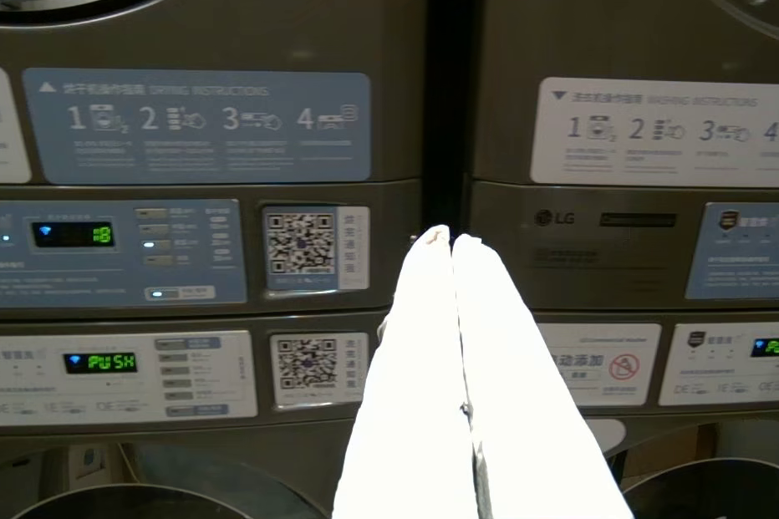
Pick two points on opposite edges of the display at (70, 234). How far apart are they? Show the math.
True size ~ 6.8 cm
Endpoints: (33, 235), (113, 233)
Size in the image = sqrt((113 - 33)**2 + (235 - 233)**2) = 80 px
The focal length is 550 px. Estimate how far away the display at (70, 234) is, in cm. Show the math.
Depth = focal length * true size / size in the image = 550 * 6.8 / 80 = 46.8 cm
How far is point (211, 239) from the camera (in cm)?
50.3
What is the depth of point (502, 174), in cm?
51.7
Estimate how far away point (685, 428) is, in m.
0.633
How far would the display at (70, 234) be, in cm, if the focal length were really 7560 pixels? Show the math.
Depth = focal length * true size / size in the image = 7560 * 6.8 / 80 = 642.6 cm
